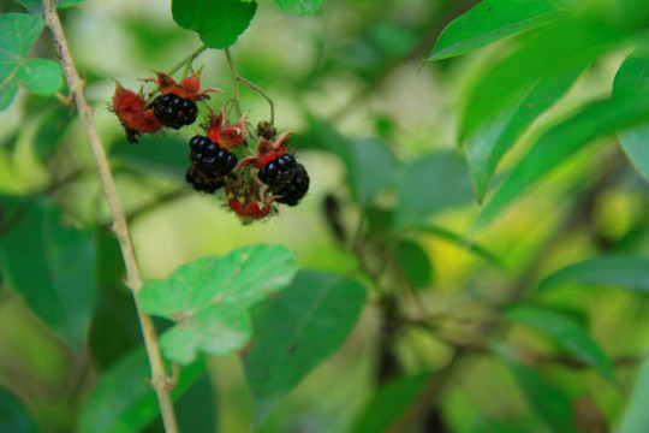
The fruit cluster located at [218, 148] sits 0.270m from the camera.
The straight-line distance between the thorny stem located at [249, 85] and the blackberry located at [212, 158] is 0.022m.
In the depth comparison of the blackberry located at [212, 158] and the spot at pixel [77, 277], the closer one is the blackberry located at [212, 158].
